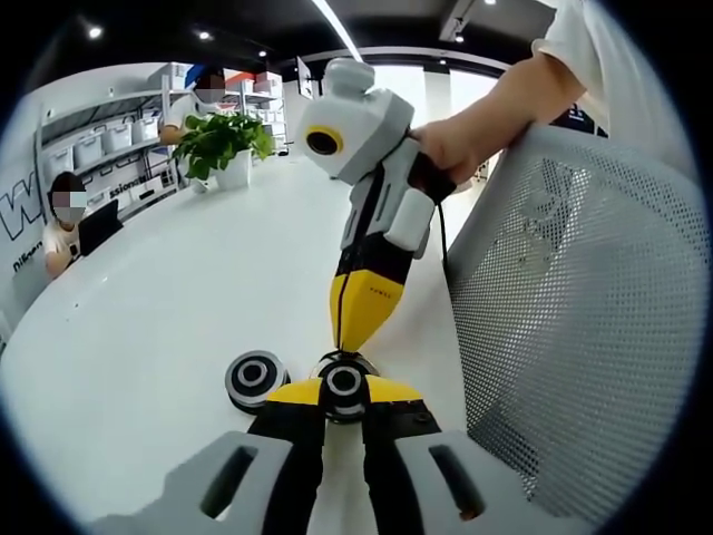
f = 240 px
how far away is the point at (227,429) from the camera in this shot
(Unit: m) 0.11 m
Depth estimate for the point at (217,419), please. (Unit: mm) 115 mm
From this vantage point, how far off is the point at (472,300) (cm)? 19 cm
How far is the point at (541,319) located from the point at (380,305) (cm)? 11 cm
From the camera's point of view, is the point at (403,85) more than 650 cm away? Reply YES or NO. NO
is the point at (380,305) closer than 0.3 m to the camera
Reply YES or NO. YES
